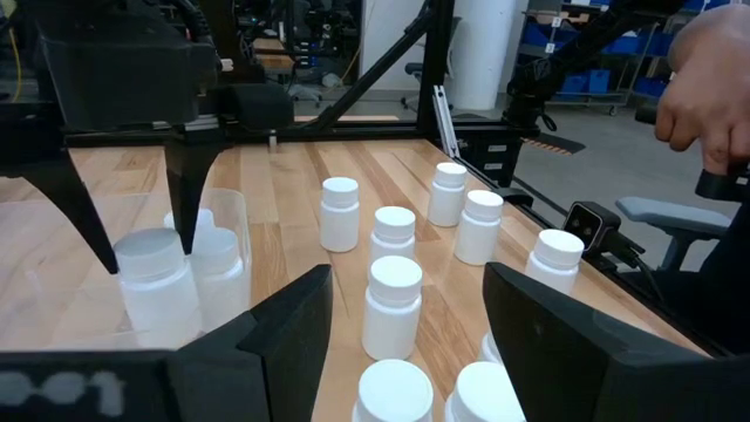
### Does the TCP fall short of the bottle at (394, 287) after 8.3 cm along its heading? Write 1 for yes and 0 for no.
1

